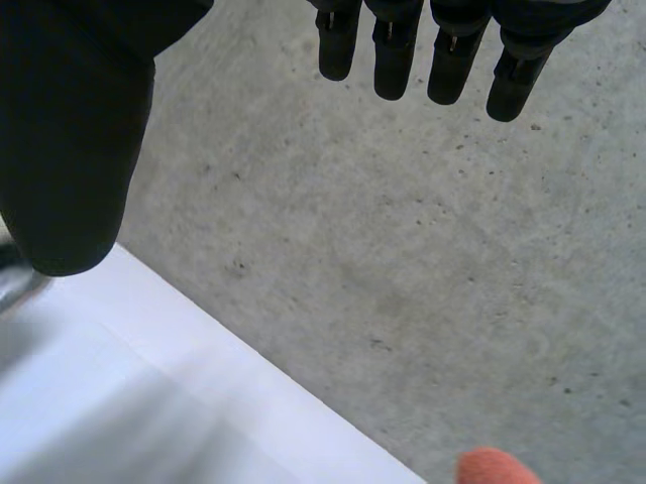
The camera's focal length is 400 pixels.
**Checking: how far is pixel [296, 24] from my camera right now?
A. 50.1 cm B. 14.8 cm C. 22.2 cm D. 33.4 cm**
A

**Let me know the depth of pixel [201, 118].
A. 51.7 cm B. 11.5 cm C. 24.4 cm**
A

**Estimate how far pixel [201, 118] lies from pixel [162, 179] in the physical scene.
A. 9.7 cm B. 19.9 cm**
A

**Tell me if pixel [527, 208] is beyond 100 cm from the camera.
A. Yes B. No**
B

